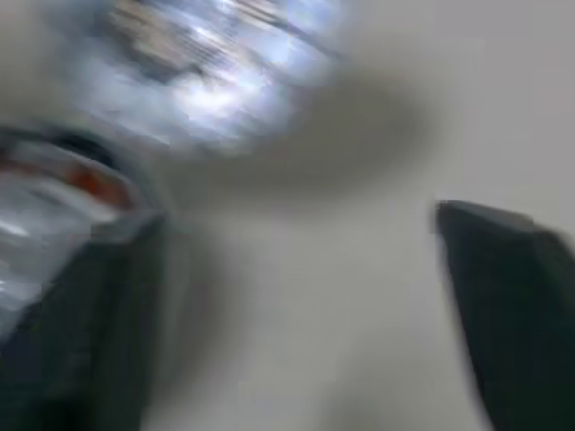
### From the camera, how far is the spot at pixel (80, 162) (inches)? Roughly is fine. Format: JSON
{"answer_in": 7}

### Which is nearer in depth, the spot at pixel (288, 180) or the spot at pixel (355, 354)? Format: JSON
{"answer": "spot at pixel (355, 354)"}

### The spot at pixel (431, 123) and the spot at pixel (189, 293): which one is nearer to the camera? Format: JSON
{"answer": "spot at pixel (189, 293)"}

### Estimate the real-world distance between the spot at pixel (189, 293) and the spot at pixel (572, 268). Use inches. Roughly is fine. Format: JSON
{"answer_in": 5}

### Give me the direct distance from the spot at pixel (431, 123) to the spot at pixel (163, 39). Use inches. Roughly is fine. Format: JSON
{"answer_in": 4}

